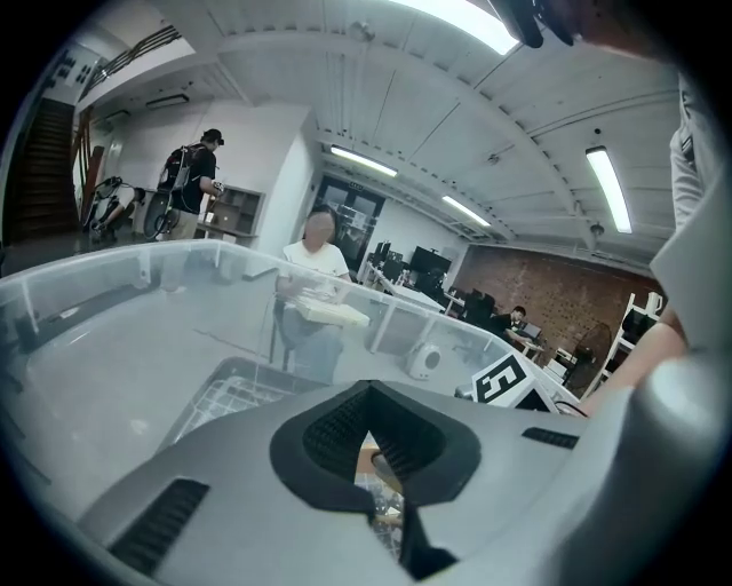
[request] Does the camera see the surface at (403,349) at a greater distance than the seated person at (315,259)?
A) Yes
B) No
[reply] B
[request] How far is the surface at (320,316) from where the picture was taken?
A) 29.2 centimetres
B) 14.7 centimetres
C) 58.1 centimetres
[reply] A
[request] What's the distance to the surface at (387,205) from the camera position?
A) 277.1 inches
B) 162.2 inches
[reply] B
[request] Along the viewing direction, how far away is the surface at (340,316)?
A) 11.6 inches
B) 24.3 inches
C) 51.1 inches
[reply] A
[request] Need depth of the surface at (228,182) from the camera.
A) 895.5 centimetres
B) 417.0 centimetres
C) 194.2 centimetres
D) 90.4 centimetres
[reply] C
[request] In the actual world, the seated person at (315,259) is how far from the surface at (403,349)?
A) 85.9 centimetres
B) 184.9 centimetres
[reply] A
